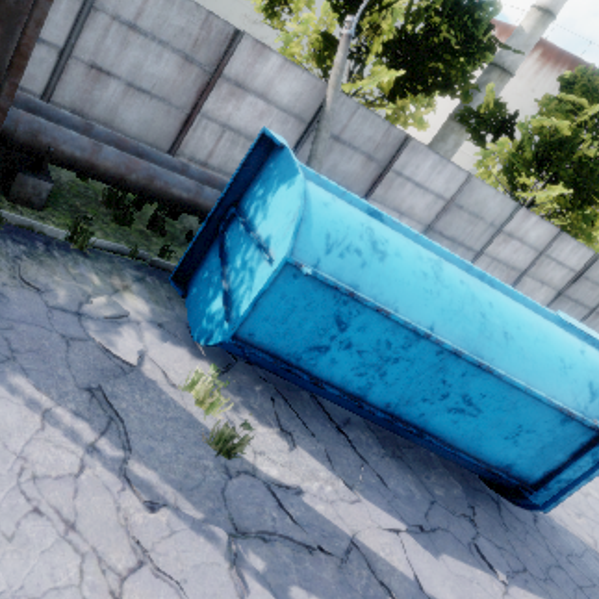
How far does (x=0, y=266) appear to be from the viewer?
6855 mm

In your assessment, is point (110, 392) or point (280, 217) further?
point (280, 217)

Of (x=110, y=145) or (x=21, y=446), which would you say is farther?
(x=110, y=145)

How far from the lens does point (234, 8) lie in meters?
78.7

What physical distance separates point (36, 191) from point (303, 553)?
6.28 meters

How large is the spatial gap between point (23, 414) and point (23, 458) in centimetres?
53

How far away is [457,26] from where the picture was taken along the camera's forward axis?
738 inches

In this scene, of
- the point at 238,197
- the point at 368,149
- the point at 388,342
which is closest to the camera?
the point at 388,342

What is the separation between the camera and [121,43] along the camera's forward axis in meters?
10.6

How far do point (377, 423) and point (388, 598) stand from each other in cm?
284

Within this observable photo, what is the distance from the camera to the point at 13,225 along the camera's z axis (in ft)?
25.7

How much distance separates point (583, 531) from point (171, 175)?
9200 millimetres

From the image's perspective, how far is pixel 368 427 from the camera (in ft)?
30.7

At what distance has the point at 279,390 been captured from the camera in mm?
8520

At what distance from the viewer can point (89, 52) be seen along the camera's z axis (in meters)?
10.4

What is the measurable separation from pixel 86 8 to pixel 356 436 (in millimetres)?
8468

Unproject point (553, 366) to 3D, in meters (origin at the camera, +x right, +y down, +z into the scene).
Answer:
(3.24, 0.87, 8.53)

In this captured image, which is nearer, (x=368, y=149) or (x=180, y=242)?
(x=180, y=242)

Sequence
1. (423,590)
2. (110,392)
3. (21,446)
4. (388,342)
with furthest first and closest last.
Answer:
(388,342), (423,590), (110,392), (21,446)

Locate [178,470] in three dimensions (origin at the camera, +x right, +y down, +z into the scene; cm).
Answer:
(-124, 171, 586)

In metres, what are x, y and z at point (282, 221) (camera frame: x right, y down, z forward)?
(-0.25, -0.95, 7.25)

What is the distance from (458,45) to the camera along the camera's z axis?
1909 cm

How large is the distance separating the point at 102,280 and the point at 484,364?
5175mm
